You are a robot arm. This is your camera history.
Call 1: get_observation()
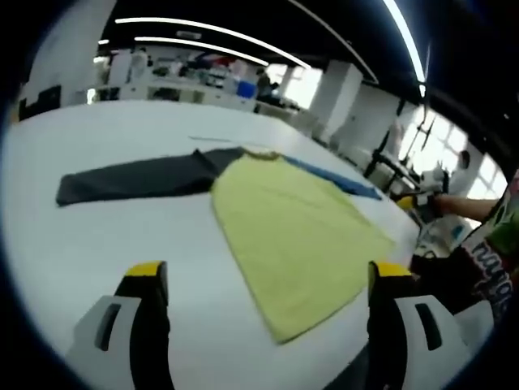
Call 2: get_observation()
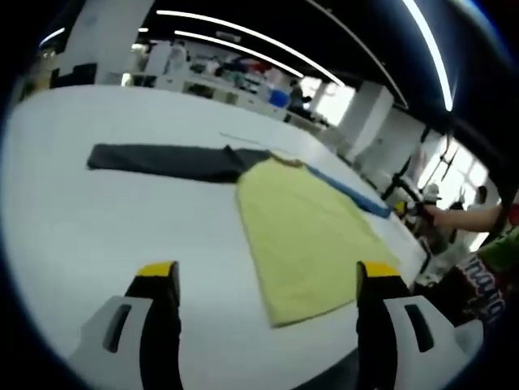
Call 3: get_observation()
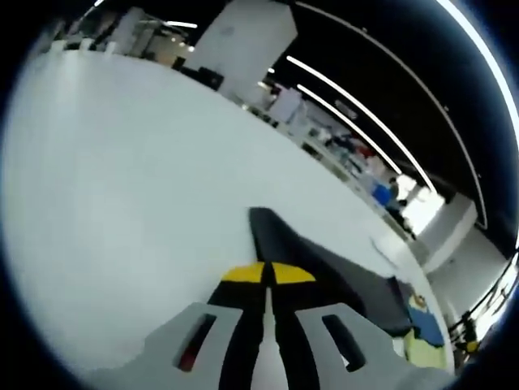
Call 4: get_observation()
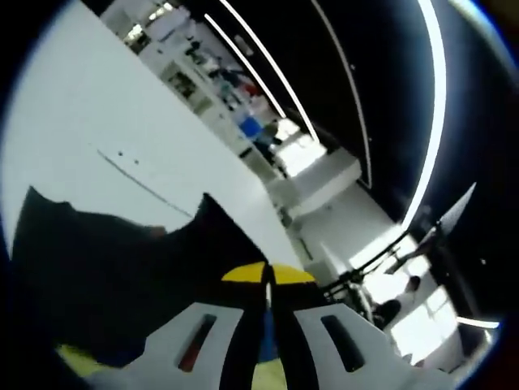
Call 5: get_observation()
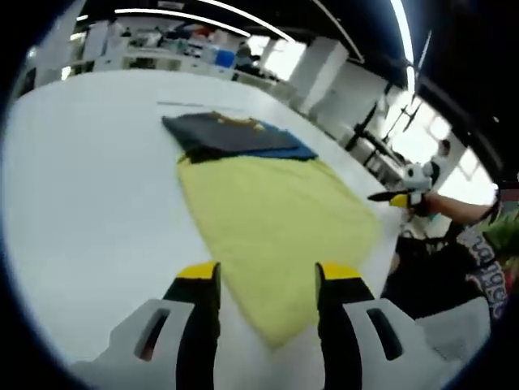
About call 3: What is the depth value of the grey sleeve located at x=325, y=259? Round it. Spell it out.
Seven inches
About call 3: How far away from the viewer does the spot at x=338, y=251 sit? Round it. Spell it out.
Nine inches
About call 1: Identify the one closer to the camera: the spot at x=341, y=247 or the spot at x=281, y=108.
The spot at x=341, y=247
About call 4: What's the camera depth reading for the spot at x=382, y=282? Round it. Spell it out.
One hundred eighteen inches
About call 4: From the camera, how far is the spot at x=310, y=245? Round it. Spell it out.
One hundred seventy-two inches
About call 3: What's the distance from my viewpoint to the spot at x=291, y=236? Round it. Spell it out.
Seven inches
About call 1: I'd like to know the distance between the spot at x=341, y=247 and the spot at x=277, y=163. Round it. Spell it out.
Eleven inches
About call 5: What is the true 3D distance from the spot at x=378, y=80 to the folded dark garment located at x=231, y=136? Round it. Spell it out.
Two hundred inches
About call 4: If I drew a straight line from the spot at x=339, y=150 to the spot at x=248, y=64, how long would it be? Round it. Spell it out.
One hundred sixty inches
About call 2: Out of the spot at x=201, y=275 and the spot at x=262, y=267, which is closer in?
The spot at x=201, y=275
